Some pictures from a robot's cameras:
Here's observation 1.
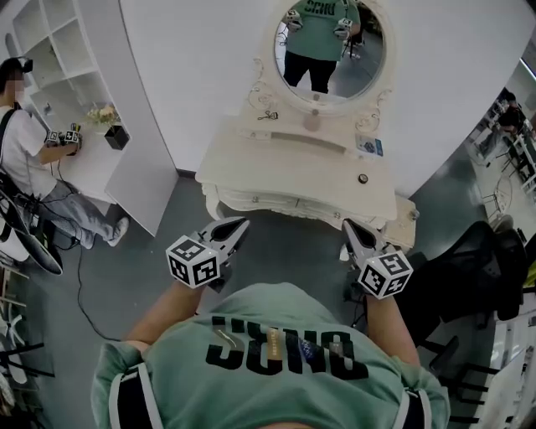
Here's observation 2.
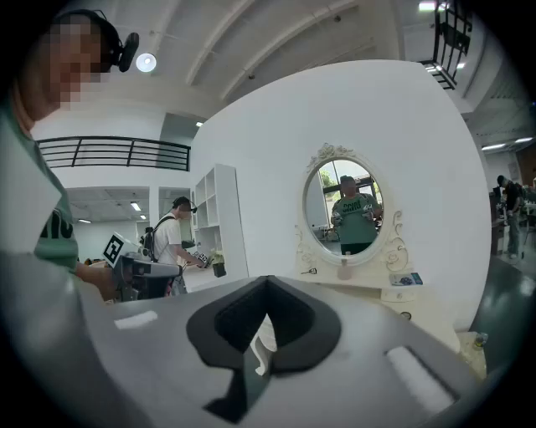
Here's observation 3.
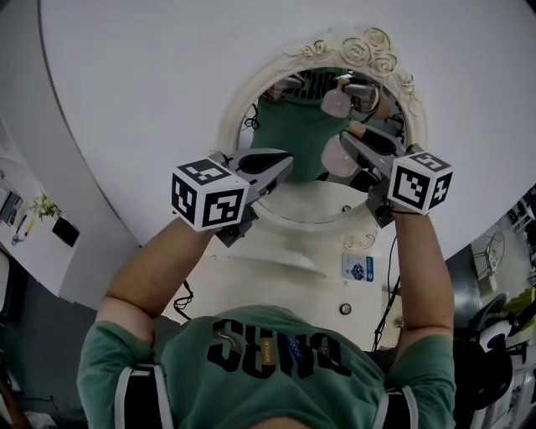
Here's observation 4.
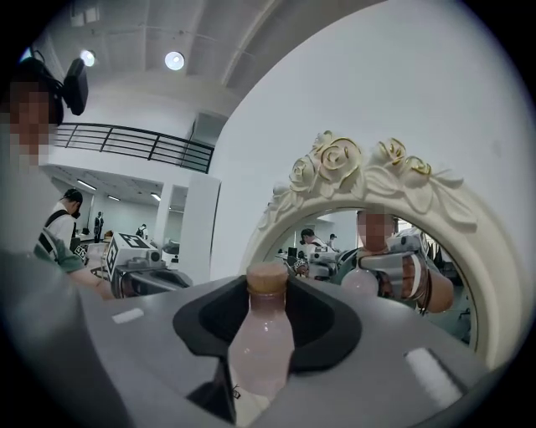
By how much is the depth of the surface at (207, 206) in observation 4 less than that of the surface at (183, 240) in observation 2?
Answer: 1.082 m
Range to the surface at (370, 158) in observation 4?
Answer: 0.095 m
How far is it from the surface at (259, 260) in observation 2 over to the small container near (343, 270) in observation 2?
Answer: 0.785 m
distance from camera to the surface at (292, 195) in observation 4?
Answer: 0.193 m
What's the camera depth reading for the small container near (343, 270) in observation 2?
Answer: 0.601 m
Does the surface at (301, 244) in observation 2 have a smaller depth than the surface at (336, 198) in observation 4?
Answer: no
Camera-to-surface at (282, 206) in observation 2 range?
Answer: 0.976 m
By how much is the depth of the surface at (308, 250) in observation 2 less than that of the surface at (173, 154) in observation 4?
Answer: 2.037 m
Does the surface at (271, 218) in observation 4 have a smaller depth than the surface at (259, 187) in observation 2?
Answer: yes
